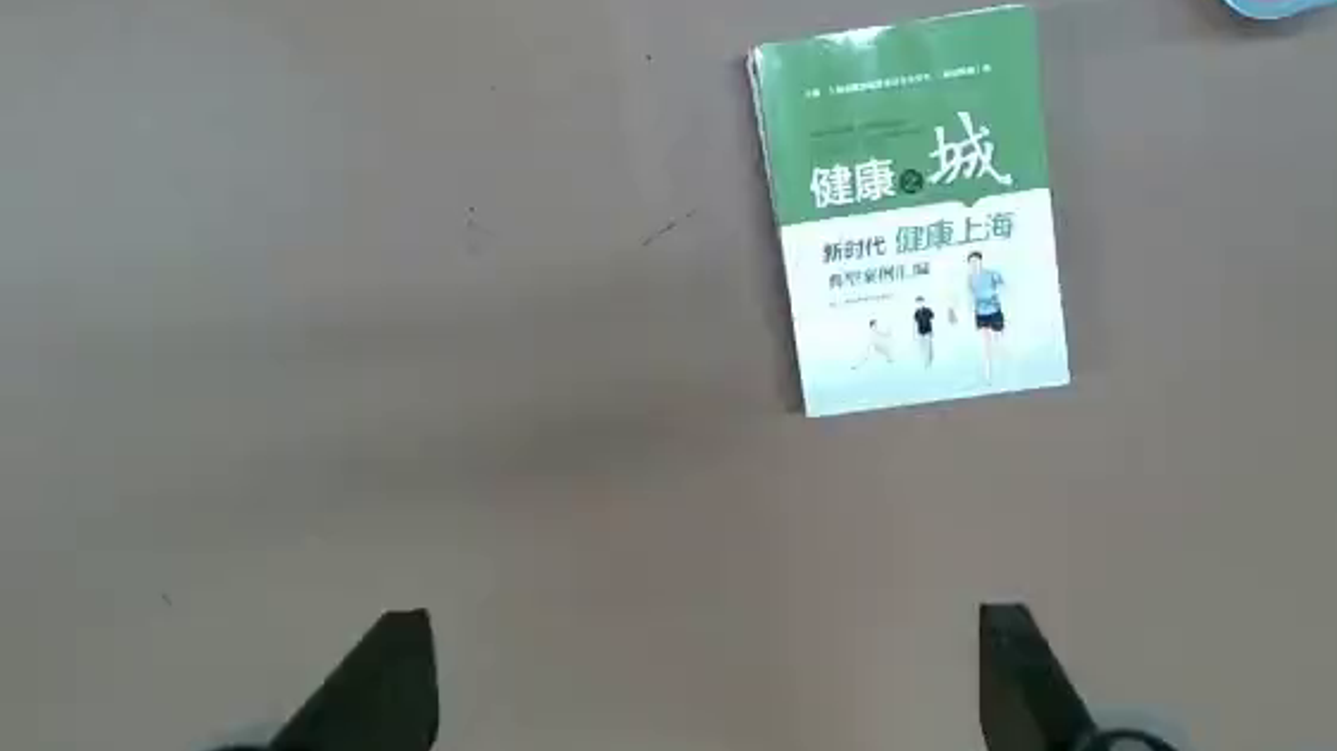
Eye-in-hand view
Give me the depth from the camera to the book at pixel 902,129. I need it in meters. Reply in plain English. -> The book at pixel 902,129 sits 0.574 m from the camera.
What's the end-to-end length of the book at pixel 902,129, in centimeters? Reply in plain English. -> Tip to tip, the book at pixel 902,129 measures about 23.9 cm.
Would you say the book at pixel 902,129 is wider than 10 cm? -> Yes.
